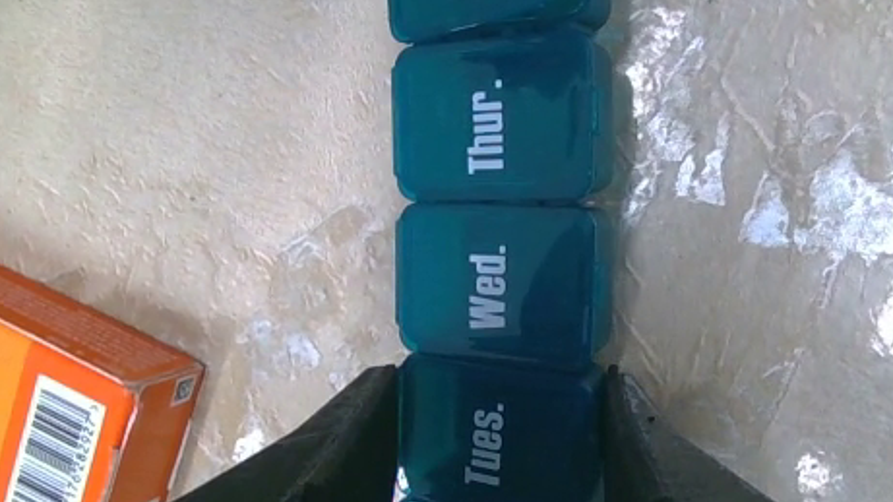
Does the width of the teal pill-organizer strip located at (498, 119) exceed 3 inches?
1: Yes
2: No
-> 2
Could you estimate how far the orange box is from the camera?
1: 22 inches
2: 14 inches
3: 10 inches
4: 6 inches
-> 4
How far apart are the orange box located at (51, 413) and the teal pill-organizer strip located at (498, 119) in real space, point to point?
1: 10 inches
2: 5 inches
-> 2
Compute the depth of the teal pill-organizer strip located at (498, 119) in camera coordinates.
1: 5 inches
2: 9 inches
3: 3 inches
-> 1
